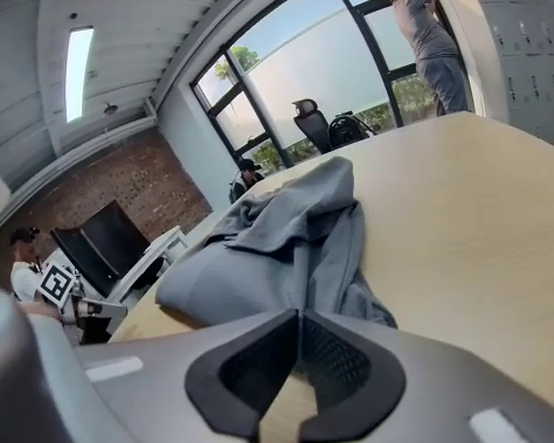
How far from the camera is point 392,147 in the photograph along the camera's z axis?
0.388 metres

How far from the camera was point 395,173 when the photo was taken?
278 mm

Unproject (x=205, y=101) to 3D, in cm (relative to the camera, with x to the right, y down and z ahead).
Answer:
(-125.4, -200.5, 259.2)

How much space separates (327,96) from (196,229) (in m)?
3.200

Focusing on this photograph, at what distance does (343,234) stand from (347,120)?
1.443 meters

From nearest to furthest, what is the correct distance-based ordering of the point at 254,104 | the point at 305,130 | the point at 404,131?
1. the point at 404,131
2. the point at 305,130
3. the point at 254,104

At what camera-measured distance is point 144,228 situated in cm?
270.5

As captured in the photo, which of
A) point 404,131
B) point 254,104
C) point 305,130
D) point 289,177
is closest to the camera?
point 404,131

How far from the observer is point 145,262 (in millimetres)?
1145

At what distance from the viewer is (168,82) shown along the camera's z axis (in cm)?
218.2

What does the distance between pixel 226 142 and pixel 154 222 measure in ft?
6.105

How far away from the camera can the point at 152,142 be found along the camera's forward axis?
292.2cm

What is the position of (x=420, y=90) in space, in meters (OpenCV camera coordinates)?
(1.503, -1.469, 1.279)

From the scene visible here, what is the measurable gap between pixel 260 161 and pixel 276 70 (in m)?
1.416

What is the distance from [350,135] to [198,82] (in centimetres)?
276.6

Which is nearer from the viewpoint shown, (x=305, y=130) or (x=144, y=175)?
(x=305, y=130)

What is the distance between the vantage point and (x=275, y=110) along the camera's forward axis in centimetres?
225.6

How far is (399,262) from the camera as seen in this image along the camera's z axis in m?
0.144

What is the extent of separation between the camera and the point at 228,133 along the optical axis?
281.2 cm

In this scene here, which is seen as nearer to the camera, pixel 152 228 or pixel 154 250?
pixel 154 250

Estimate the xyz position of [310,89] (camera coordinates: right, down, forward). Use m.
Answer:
(0.368, -1.654, 1.877)

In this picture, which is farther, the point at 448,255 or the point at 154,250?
the point at 154,250

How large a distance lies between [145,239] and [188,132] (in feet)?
7.546
